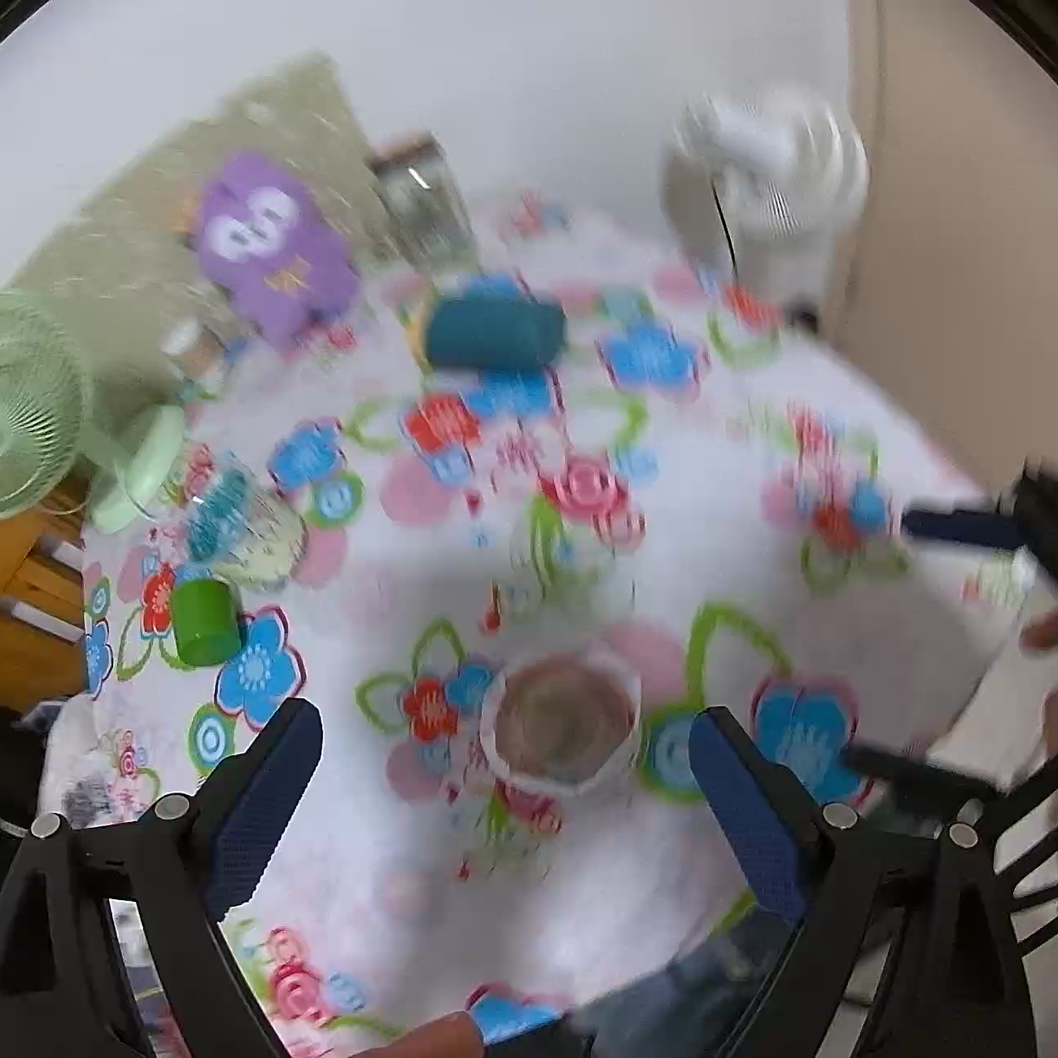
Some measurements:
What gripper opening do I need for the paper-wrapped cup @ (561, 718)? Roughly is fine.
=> around 6 centimetres
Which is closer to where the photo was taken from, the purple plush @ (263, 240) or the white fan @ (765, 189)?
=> the purple plush
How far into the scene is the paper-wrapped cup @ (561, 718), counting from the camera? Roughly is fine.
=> around 19 centimetres
